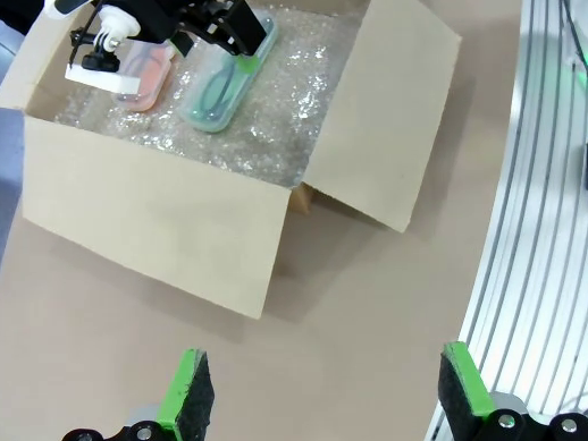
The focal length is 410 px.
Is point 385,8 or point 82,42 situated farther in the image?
point 385,8

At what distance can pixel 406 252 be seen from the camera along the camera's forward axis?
0.410m

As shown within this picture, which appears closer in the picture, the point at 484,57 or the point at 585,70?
the point at 484,57

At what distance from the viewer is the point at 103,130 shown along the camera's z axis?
483 mm

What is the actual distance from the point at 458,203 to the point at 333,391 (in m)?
0.236

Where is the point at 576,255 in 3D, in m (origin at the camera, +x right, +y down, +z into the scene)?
(0.418, 0.048, 0.512)

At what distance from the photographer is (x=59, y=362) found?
1.452ft

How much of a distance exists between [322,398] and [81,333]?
298 millimetres

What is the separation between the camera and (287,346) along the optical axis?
0.409 metres

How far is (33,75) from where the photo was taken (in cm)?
42.0

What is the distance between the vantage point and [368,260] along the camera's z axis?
0.414m

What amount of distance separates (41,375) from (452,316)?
50.8 centimetres

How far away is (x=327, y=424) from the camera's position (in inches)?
15.24

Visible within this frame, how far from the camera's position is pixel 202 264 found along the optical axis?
322 mm

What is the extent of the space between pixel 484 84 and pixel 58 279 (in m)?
0.572

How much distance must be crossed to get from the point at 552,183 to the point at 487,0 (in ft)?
0.941

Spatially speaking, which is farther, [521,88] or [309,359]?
[521,88]

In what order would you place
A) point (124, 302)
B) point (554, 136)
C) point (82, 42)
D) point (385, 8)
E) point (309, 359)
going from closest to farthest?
point (82, 42) → point (385, 8) → point (309, 359) → point (124, 302) → point (554, 136)

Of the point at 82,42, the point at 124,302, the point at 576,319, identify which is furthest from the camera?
the point at 576,319

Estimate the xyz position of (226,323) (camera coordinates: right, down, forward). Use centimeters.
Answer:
(-7.2, 10.8, 42.2)

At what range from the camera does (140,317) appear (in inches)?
17.21

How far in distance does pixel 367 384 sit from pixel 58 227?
0.367 meters

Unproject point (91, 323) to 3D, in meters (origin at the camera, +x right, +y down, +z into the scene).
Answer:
(-0.245, 0.121, 0.445)
